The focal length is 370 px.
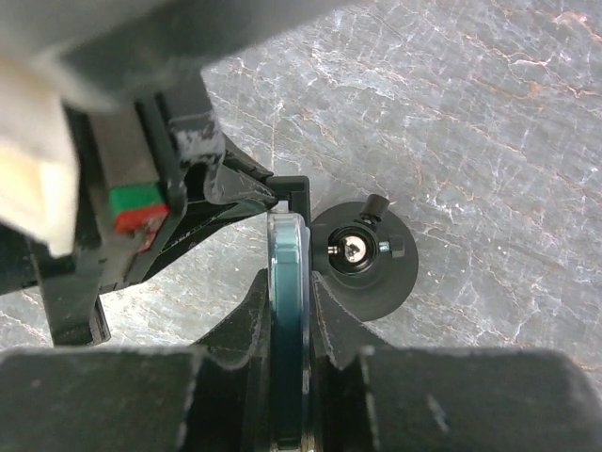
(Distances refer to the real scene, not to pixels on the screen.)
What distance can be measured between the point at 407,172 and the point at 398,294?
0.401 feet

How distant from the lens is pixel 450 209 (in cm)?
37.1

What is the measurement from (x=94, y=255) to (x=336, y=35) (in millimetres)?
384

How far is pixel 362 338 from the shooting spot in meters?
0.081

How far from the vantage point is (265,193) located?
162 millimetres

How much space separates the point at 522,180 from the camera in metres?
0.375

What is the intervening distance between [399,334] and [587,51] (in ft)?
1.174

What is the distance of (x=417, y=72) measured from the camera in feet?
1.243

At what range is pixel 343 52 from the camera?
0.378 metres

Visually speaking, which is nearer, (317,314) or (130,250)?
(130,250)

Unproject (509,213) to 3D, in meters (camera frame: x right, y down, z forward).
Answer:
(0.214, -0.014, 0.373)

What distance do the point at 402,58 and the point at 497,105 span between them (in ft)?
0.362

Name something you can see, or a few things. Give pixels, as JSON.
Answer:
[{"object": "clear case", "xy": [288, 250]}]

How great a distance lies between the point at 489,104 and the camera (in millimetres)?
379

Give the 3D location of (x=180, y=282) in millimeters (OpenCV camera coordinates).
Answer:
(-117, 55, 359)

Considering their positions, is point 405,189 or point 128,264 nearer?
point 128,264

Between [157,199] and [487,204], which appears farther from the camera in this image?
[487,204]

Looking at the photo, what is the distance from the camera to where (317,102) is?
14.72 inches
